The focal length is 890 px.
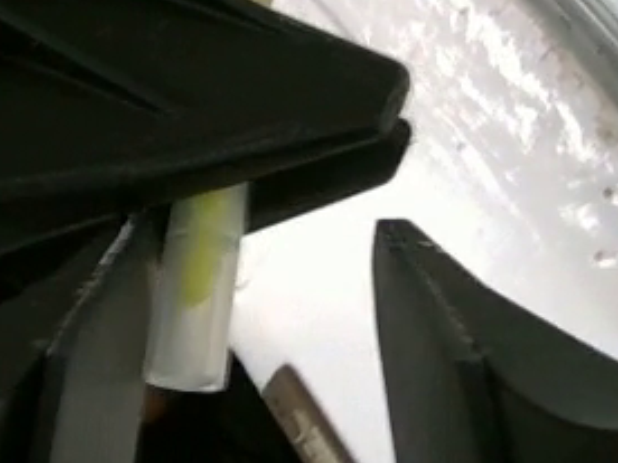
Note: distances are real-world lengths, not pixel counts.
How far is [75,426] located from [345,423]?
0.681 m

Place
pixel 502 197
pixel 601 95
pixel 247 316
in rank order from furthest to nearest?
1. pixel 247 316
2. pixel 502 197
3. pixel 601 95

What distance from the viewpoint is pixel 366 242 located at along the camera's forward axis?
593mm

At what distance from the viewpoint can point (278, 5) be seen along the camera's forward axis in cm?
54.2

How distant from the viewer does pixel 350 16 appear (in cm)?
48.7

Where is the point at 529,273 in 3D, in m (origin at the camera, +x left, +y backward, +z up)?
(-0.112, -0.464, -0.020)

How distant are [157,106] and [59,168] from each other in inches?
0.72

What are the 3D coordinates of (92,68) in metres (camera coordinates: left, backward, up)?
(0.035, -0.140, 0.027)

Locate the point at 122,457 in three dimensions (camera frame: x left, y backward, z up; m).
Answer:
(0.026, -0.125, -0.031)

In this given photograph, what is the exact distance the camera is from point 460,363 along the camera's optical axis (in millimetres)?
96

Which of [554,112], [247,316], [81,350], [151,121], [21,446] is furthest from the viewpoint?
[247,316]

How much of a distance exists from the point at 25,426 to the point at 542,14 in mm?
339

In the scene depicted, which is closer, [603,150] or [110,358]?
[110,358]

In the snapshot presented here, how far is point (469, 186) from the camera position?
18.58 inches

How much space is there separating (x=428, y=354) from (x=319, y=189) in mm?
48

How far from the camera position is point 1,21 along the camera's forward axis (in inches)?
5.56

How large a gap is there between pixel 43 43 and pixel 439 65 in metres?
0.327

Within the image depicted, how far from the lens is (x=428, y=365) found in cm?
11.5

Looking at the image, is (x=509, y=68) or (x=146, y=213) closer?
(x=146, y=213)

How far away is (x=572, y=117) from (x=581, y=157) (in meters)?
0.019

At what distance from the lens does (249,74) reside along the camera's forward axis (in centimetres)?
14.1

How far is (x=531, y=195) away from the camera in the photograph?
43.5cm

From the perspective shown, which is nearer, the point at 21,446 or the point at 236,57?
the point at 21,446
